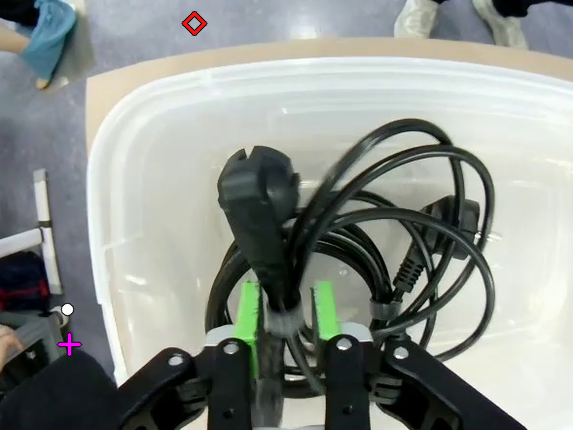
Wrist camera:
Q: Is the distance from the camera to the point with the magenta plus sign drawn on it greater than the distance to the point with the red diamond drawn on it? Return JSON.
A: {"estimate": true}
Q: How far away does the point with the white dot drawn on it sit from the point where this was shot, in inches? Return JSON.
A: {"estimate_in": 50}
